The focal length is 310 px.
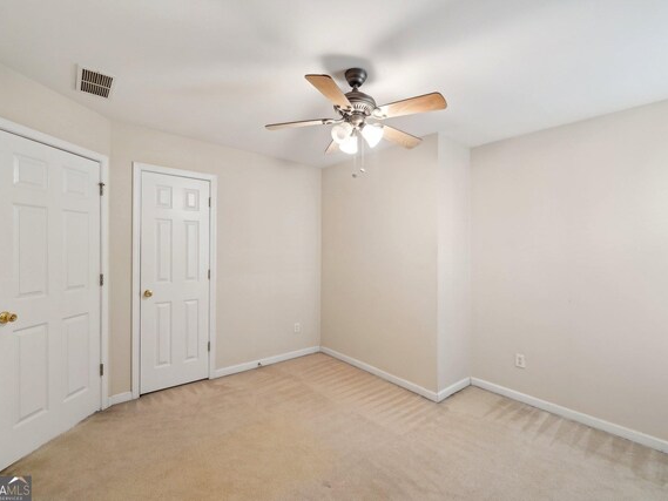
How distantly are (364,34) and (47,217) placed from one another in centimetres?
243

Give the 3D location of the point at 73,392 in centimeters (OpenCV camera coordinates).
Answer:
(-202, 110, 242)

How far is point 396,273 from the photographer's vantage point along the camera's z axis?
3.36 meters

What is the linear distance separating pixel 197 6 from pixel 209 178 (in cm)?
203

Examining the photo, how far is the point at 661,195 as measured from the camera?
2.25m

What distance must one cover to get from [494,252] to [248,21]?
9.21 feet

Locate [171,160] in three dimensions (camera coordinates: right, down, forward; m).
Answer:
(-1.59, -0.89, 3.07)

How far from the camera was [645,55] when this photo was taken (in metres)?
1.74

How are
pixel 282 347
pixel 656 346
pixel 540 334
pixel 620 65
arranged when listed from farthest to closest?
pixel 282 347 > pixel 540 334 > pixel 656 346 > pixel 620 65

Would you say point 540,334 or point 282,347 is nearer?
point 540,334

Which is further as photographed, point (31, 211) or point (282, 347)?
point (282, 347)

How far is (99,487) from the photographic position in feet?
5.96

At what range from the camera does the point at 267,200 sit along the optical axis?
148 inches

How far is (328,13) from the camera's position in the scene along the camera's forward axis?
146 cm

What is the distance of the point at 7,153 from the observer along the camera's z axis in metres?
1.96

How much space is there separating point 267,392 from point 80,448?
1418 mm

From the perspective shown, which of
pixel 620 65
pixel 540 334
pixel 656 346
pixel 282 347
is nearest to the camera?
pixel 620 65

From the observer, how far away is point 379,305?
11.6 feet

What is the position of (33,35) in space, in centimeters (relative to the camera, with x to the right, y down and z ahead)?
(-159, -114, 165)

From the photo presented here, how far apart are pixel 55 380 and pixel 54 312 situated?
500 mm

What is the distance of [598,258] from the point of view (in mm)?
2512

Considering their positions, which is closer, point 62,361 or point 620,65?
point 620,65

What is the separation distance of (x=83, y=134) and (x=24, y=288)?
1239mm
